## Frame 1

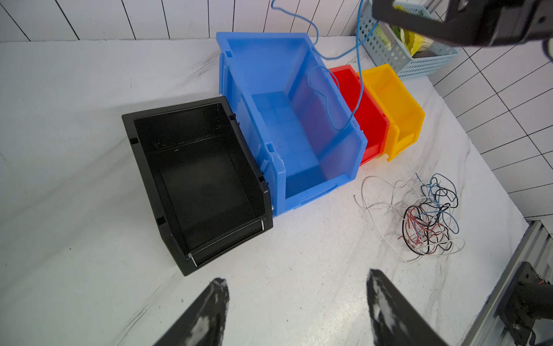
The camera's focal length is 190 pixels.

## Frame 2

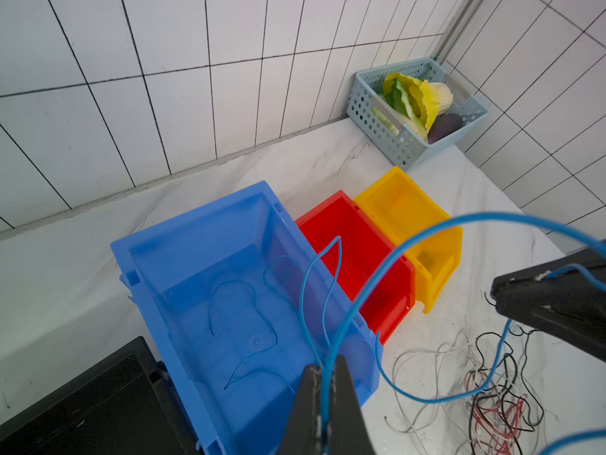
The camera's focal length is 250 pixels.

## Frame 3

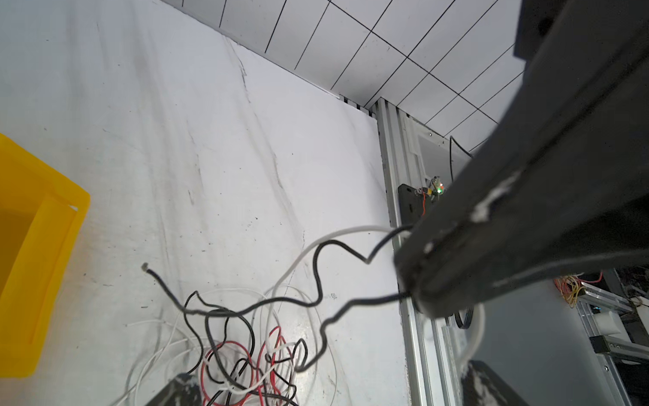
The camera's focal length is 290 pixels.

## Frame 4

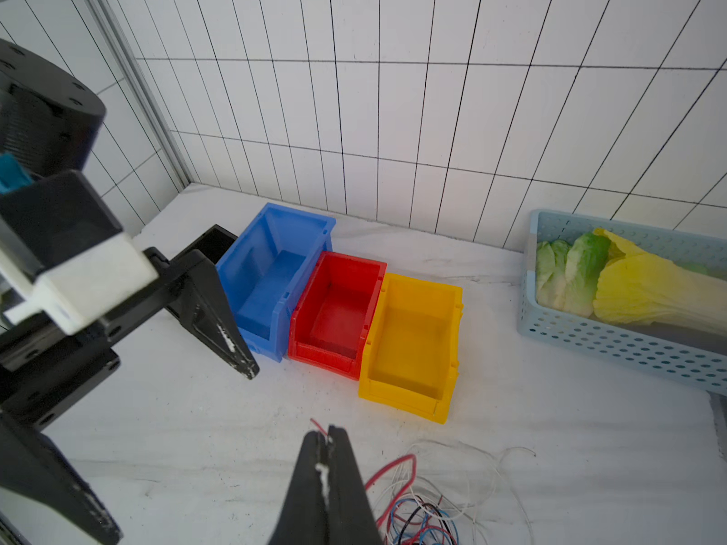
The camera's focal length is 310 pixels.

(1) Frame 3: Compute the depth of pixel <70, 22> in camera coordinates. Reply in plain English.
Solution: It's 0.298 m away.
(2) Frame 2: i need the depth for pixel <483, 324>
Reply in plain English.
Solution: Depth: 0.405 m.
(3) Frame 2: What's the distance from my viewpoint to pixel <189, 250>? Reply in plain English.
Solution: The camera is 0.281 m from pixel <189, 250>.
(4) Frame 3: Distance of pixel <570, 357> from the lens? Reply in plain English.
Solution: Maybe 0.540 m.
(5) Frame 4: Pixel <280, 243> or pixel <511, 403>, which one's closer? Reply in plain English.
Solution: Pixel <511, 403> is closer to the camera.
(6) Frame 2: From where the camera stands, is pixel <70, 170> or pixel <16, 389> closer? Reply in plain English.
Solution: Pixel <16, 389> is closer.
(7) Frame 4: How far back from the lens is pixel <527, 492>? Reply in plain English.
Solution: That's 0.400 m.
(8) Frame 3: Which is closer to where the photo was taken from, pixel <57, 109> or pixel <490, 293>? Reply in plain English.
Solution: It's pixel <490, 293>.
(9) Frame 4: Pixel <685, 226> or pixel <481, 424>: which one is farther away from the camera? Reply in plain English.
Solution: Pixel <685, 226> is further away.
